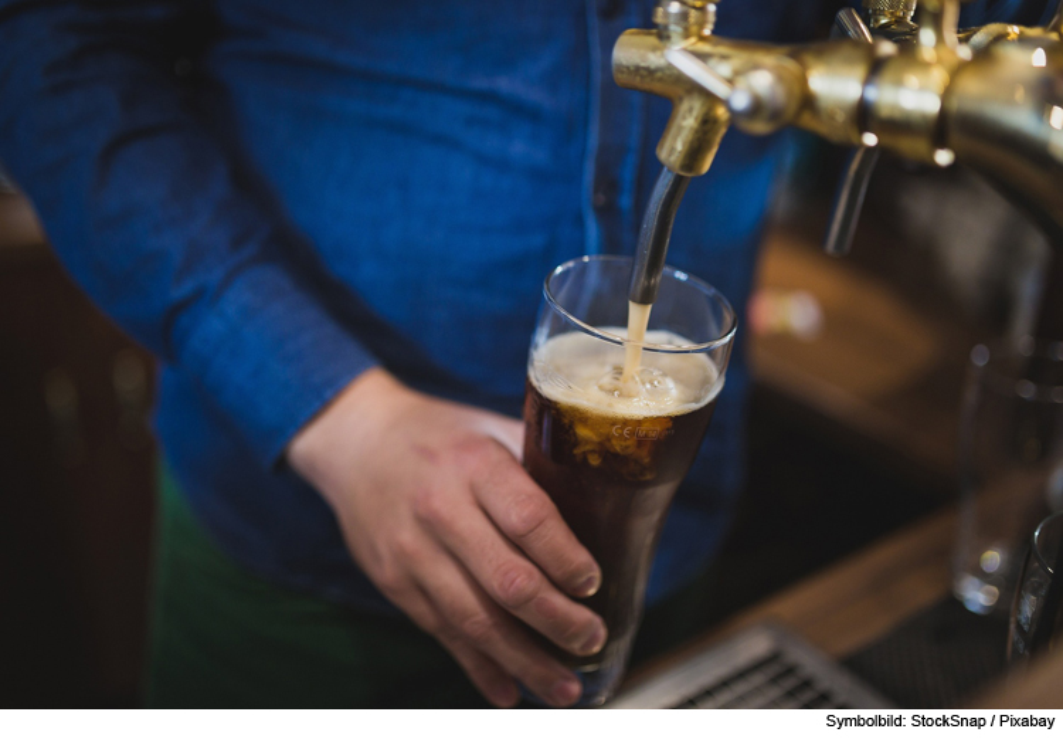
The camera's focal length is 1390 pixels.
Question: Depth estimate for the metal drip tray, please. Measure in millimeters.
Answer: 660mm

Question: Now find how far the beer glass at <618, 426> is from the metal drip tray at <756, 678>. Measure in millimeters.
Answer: 188mm

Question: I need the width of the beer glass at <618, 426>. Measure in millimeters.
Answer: 73mm

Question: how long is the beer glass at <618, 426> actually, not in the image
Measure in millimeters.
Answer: 180mm

